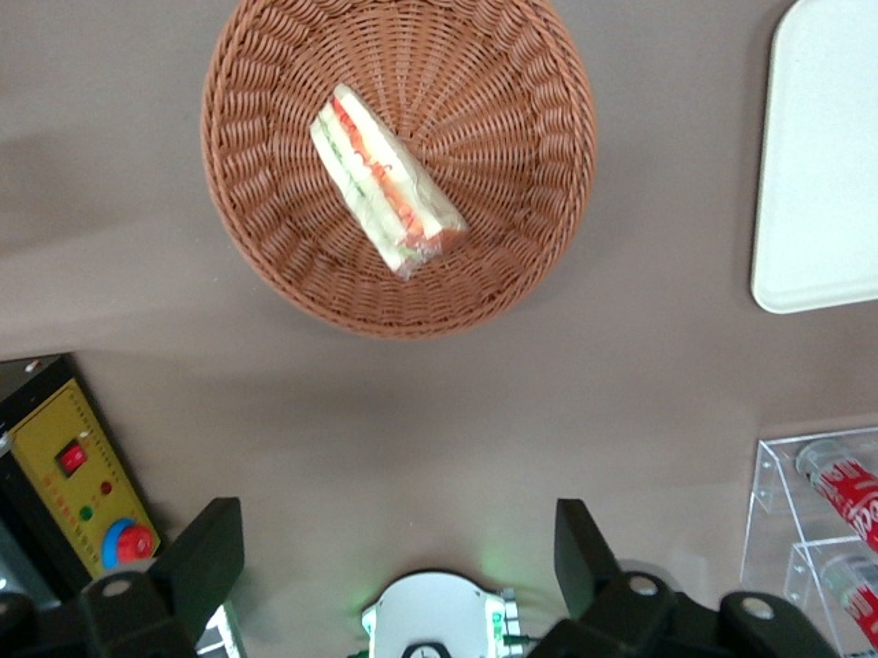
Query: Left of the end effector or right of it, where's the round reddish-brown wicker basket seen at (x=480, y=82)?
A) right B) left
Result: A)
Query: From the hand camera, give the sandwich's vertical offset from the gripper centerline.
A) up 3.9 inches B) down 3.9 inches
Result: A)
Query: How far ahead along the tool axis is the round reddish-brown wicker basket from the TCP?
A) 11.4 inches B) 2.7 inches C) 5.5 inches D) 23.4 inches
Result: A)
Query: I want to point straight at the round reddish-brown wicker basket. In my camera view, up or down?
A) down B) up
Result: B)
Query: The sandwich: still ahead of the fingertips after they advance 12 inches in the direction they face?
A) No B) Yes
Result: A)
